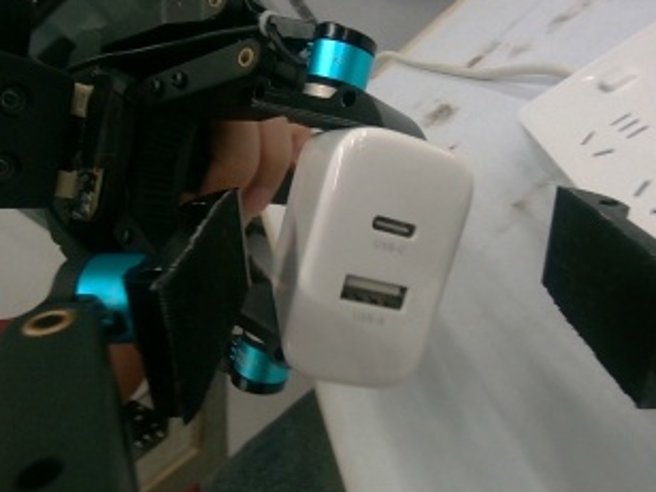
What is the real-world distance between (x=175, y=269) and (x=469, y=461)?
0.458ft

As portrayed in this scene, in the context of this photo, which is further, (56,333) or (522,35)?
(522,35)

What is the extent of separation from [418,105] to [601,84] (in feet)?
0.653

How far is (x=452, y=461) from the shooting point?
17.1 centimetres

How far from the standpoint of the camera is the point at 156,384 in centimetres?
8.1

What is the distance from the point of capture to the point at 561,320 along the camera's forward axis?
0.584 ft

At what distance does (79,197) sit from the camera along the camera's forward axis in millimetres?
156

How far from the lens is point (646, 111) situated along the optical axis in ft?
0.585

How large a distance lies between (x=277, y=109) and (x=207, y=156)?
0.222 ft

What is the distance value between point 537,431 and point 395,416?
64mm

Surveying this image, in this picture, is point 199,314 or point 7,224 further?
point 7,224

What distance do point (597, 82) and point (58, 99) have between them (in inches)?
8.70

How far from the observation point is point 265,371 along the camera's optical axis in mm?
131

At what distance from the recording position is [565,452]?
0.147 m

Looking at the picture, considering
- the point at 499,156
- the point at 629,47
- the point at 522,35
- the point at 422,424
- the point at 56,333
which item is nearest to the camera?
the point at 56,333

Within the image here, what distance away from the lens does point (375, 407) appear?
0.700 feet

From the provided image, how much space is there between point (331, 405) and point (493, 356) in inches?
3.46

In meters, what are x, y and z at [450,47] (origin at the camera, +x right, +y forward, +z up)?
(0.118, 0.436, 0.190)

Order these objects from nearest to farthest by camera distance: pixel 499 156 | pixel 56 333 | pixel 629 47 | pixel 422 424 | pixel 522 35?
pixel 56 333 < pixel 422 424 < pixel 629 47 < pixel 499 156 < pixel 522 35

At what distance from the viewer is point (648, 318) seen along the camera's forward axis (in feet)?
0.252

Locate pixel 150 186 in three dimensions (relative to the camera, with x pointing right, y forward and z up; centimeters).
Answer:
(-6.0, 16.1, 2.0)

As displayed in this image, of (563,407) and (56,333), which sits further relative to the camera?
(563,407)

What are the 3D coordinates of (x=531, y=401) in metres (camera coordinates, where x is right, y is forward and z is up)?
(0.075, 0.165, -0.057)
